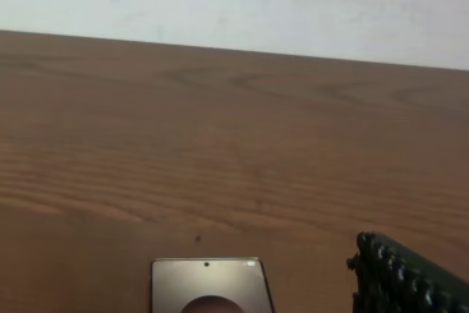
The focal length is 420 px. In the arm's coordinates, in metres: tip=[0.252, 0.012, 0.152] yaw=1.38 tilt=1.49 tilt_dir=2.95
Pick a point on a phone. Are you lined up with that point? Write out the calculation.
Phone: pixel (212, 303)
Where the gripper would land if lowered vertically: below the image
Offset right in the image ≈ 0.034 m
Offset up in the image ≈ 0.092 m
Image right, in the arm's axes = (cos(yaw), sin(yaw)) = (cos(1.38), sin(1.38)) = (0.190, 0.982)
Image up, in the arm's axes = (-sin(yaw), cos(yaw)) = (-0.982, 0.190)
Move = offset right × image right + offset up × image up = 0.034 × (0.190, 0.982) + 0.092 × (-0.982, 0.190) = (-0.084, 0.051) m
Goal = tip + move = (0.252, 0.012) + (-0.084, 0.051) = (0.168, 0.063) m
Distance to move = √((-0.084)² + 0.051²) = 0.098 m
Lined up (within 0.02 m)? 0.098 ≥ 0.02, so no
